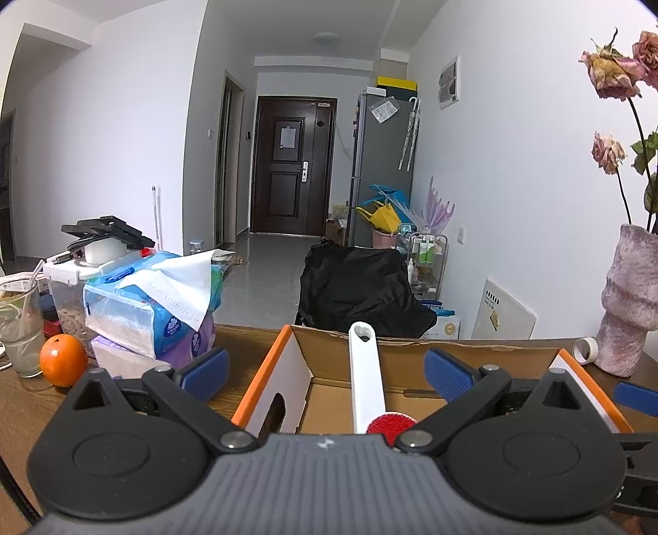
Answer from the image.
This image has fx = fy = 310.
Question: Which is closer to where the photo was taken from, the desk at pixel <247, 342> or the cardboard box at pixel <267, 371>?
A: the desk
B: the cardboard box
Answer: B

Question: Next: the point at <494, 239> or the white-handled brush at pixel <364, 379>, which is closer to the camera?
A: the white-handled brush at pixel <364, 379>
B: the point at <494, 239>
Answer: A

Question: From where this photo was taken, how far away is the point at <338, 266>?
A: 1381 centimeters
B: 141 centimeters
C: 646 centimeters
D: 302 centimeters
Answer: B

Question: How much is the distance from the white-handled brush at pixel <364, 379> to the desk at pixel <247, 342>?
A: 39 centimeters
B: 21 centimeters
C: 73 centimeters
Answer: B

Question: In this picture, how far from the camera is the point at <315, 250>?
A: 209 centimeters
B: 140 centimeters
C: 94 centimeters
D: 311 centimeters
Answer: B

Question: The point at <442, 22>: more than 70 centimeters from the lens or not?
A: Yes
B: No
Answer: A

